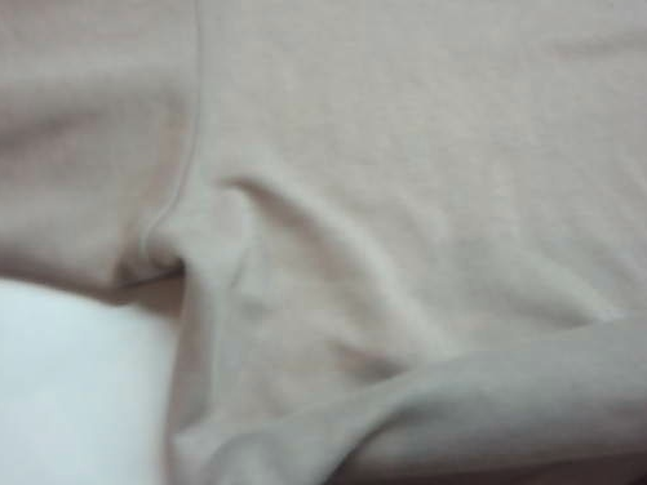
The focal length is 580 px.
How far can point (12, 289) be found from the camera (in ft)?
0.531

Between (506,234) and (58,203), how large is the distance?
14.6cm

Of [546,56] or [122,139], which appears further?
[546,56]

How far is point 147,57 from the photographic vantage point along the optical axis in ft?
0.652

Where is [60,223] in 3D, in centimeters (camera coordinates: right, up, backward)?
(-7.6, 0.5, -17.2)

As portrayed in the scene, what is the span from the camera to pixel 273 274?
0.179m

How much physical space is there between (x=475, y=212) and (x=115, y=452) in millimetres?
138

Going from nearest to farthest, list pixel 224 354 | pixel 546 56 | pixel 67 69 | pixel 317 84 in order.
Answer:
1. pixel 224 354
2. pixel 67 69
3. pixel 317 84
4. pixel 546 56

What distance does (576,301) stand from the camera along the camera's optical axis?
20.2 centimetres

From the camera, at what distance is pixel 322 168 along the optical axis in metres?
0.198

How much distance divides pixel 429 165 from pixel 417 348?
0.223 feet

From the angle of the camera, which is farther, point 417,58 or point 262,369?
point 417,58

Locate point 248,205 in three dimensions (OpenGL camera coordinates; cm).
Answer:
(-2.4, 1.2, -18.5)

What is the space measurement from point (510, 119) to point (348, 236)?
8.8 centimetres

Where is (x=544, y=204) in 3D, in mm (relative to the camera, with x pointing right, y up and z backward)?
(82, 14, -216)

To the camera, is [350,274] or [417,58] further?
[417,58]

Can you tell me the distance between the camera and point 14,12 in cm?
19.4

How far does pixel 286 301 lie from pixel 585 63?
0.560 feet

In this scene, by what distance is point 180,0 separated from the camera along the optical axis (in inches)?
8.31

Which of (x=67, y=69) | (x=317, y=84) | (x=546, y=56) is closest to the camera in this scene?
(x=67, y=69)

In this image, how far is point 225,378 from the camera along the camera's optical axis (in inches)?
6.46

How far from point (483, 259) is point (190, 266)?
99mm

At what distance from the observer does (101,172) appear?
18.0cm
